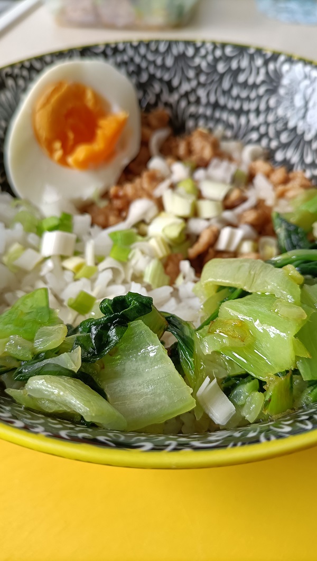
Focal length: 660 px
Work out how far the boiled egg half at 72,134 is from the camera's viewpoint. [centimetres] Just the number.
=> 24.1
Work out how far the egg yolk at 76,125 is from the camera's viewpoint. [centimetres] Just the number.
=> 24.2
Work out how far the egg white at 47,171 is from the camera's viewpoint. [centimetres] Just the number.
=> 23.9
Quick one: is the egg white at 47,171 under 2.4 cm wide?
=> No.
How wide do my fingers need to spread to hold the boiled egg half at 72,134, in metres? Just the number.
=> 0.044
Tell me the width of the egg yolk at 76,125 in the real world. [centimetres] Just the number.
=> 2.9
